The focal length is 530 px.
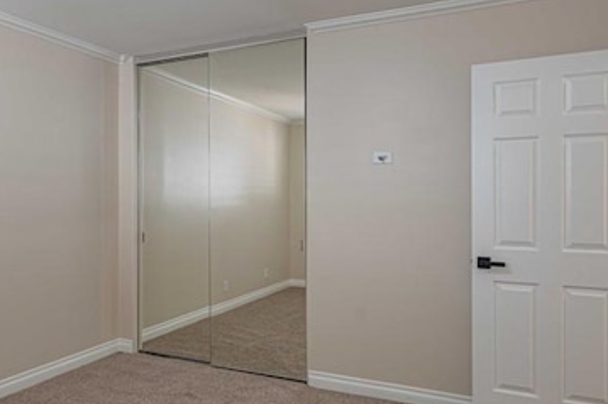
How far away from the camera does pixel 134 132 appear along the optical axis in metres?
4.41

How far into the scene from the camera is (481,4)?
3.41m

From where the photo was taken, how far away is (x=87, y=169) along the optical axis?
163 inches

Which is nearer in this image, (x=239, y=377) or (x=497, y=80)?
(x=497, y=80)

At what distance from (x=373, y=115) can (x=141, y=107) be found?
6.68 feet

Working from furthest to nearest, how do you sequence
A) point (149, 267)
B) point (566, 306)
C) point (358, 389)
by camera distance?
point (149, 267) > point (358, 389) > point (566, 306)

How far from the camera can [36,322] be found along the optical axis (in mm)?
3623

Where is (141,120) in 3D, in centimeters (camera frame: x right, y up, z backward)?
(-141, 70, -446)

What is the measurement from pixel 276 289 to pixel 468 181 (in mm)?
2070

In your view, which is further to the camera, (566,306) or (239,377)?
(239,377)

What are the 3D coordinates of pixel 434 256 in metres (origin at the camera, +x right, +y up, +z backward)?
(0.81, -0.34, -3.51)

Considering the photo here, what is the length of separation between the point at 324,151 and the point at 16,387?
8.78 ft

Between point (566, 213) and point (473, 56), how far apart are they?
109cm

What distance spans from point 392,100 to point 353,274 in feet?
3.90

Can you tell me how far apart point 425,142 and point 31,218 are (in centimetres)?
274

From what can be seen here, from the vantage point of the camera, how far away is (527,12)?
334 centimetres

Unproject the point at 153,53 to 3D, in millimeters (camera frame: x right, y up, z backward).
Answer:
(-1272, 1249, -4354)

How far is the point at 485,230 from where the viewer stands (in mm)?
3268

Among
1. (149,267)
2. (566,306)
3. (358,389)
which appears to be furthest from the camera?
(149,267)

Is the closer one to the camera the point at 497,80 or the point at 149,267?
the point at 497,80

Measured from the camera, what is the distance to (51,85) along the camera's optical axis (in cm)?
378

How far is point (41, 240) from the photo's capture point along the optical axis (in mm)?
3671

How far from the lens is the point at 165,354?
14.3 feet
